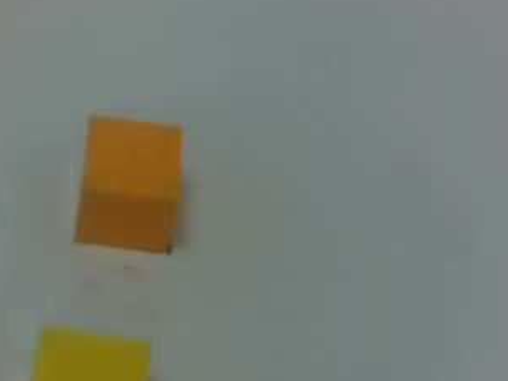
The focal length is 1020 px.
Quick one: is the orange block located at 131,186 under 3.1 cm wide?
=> no
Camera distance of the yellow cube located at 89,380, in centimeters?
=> 36.3
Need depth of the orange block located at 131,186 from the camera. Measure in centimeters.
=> 41.7
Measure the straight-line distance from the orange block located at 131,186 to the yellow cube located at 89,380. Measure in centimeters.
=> 9.0
